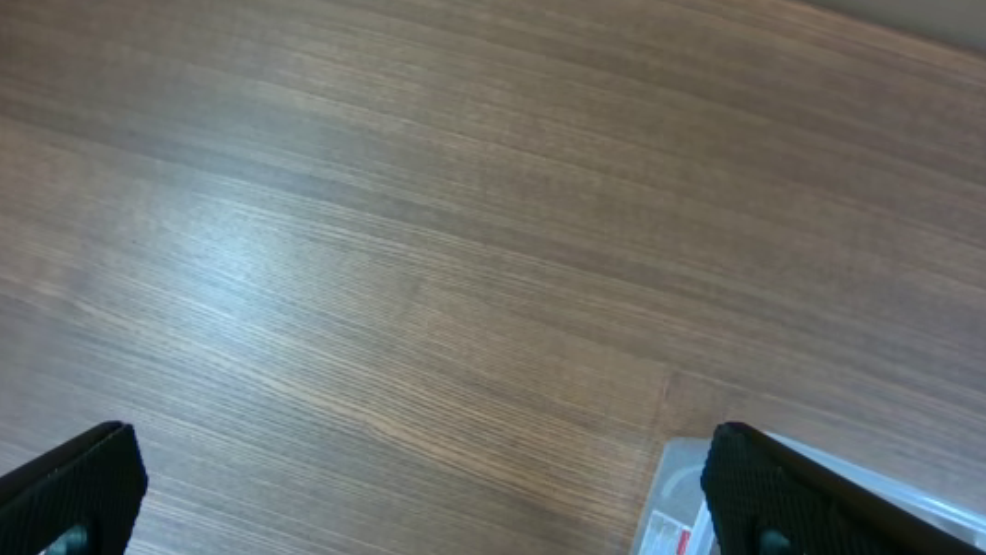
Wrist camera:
if the hand moves 38 cm straight ahead, does it still fall short of the white label
A) No
B) Yes
A)
State the lateral offset of the white label with respect to the gripper tips.
A) 13.9 cm to the left
B) 13.9 cm to the right
B)
